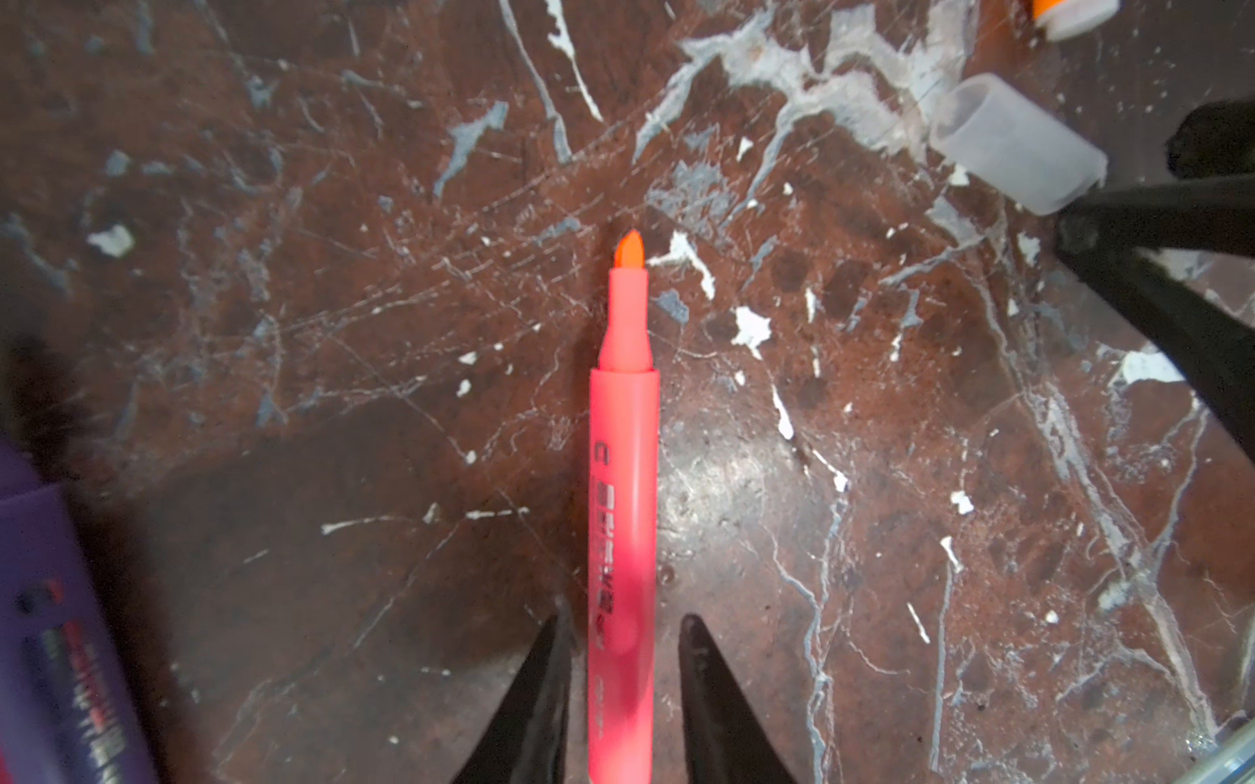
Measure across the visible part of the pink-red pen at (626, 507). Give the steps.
True size ≈ 1.5 cm
Endpoints: (589, 507), (657, 508)
Size in the image = sqrt((657 - 589)^2 + (508 - 507)^2) = 68 px
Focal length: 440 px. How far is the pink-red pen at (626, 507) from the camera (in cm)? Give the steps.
Depth = focal length * true size / size in the image = 440 * 1.5 / 68 = 9.7 cm
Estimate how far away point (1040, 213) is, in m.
0.118
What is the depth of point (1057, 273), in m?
0.122
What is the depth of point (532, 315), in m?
0.096
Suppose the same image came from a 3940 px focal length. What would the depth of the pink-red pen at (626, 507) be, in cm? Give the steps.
Depth = focal length * true size / size in the image = 3940 * 1.5 / 68 = 86.9 cm
